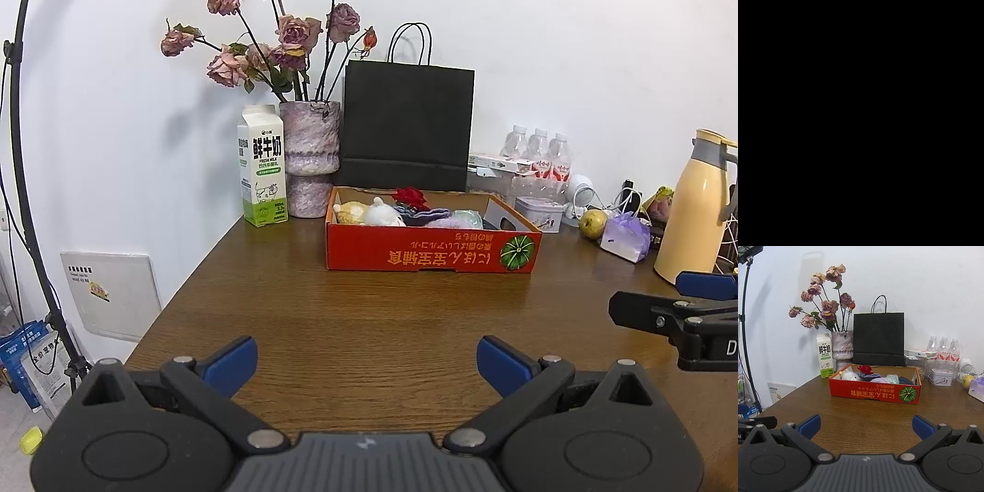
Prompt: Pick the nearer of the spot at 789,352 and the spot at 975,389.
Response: The spot at 975,389

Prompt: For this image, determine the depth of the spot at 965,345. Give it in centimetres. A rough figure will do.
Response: ~62 centimeters

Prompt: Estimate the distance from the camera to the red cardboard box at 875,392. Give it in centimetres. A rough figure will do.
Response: ~47 centimeters

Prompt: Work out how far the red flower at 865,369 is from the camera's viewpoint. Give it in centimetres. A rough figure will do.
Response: ~52 centimeters

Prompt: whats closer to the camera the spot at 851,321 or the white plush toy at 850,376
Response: The white plush toy at 850,376

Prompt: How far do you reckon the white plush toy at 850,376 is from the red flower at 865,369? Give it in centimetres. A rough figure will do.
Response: ~7 centimeters

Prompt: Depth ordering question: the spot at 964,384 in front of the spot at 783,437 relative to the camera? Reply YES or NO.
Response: NO

